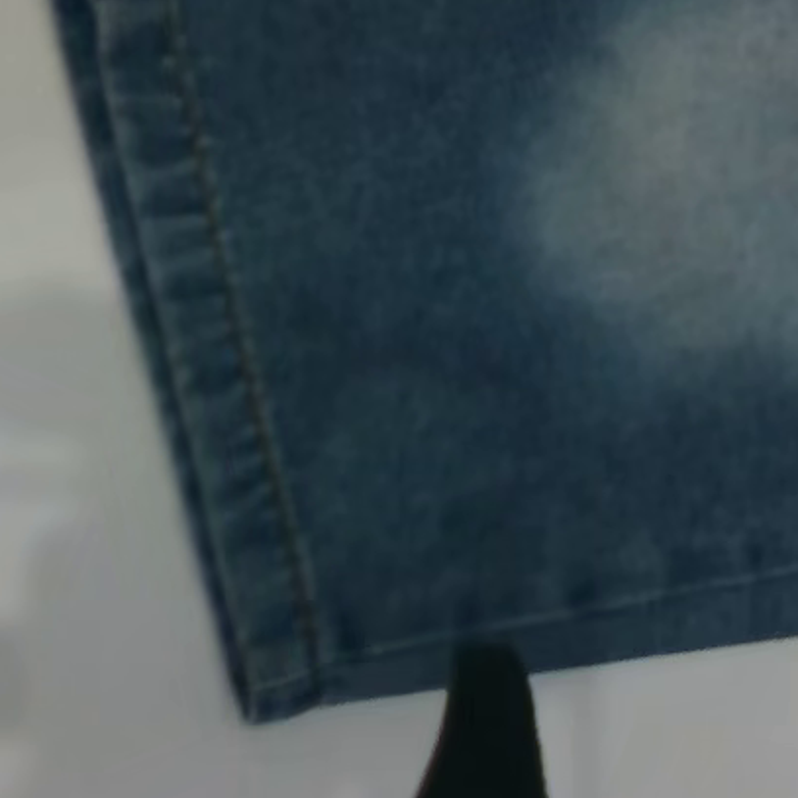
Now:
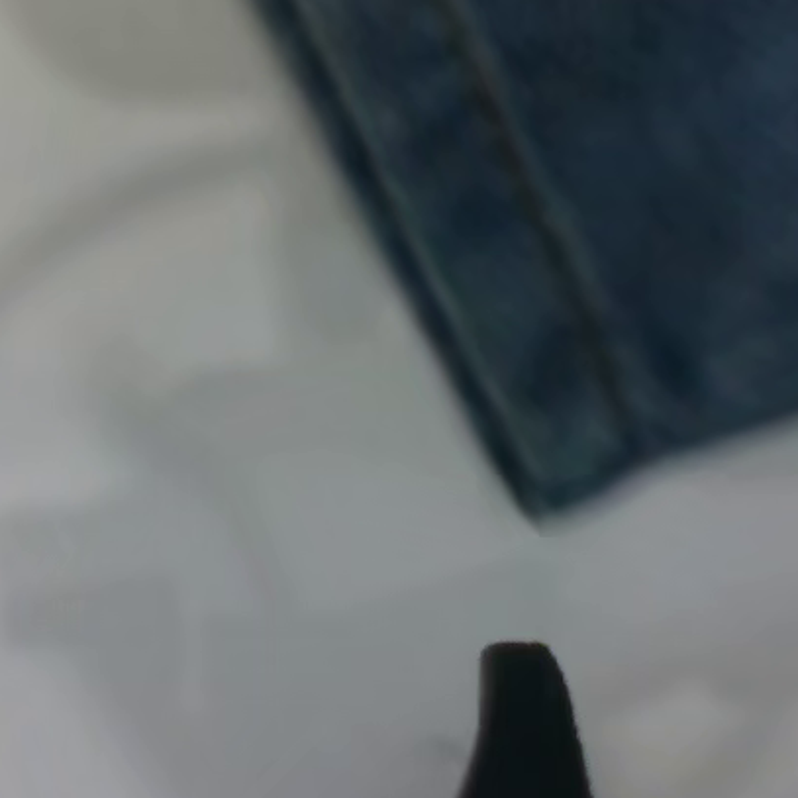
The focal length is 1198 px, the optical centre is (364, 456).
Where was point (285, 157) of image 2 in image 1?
[141, 490]
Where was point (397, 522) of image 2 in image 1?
[146, 726]
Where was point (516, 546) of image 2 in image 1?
[217, 759]
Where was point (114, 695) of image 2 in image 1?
out of view
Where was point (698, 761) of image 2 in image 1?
out of view
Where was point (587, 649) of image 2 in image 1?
out of view
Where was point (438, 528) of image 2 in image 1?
[171, 736]
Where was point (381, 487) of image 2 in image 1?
[143, 700]
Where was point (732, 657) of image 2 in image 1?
out of view
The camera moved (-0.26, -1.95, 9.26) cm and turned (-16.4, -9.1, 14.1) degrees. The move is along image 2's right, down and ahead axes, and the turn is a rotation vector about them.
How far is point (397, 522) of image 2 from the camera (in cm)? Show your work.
Same point in image 1: (146, 726)
Lens distortion: small
Corrected for the turn = (146, 726) rotated by (16.4, 9.1, -14.1) degrees = (369, 400)
Disparity in y = 400 − 522 = -122 px
Pixels from centre = 400 − 456 = -56 px
Depth = (focal length × move down − pixels from centre × move ahead) / disparity = (1198 × (-1.95) − (-56) × 9.26) / (-122) = (-2336.1 − (-518.56)) / (-122) = -1817.54 / (-122) = 14.9 cm
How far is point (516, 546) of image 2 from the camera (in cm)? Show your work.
Same point in image 1: (217, 759)
Lens distortion: small
Corrected for the turn = (217, 759) rotated by (16.4, 9.1, -14.1) degrees = (443, 415)
Disparity in y = 415 − 546 = -131 px
Pixels from centre = 415 − 456 = -41 px
Depth = (focal length × move down − pixels from centre × move ahead) / disparity = (1198 × (-1.95) − (-41) × 9.26) / (-131) = (-2336.1 − (-379.66)) / (-131) = -1956.44 / (-131) = 14.9 cm
